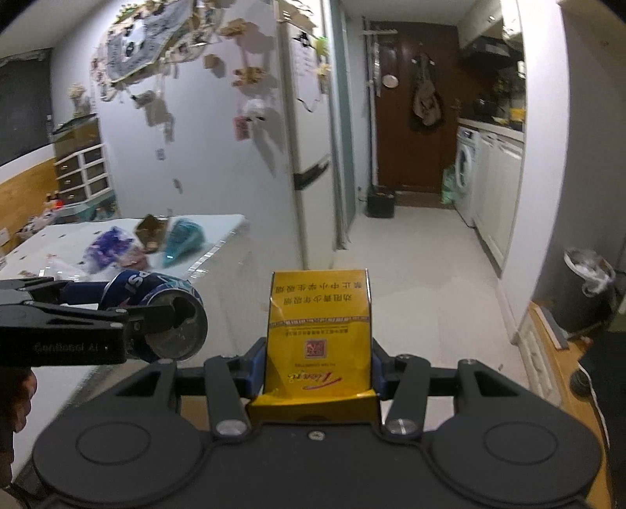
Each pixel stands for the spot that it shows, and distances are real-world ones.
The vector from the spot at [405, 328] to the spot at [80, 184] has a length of 1.871 m.
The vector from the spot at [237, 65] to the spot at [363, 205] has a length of 1.949 m.
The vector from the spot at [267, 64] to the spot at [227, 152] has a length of 0.404 m.
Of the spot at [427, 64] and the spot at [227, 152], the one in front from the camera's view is the spot at [227, 152].
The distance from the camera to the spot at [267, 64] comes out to 0.874 m.
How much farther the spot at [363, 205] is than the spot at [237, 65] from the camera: 1.800 m.
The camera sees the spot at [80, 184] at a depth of 1.125 m.
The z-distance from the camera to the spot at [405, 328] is 1.329 m.
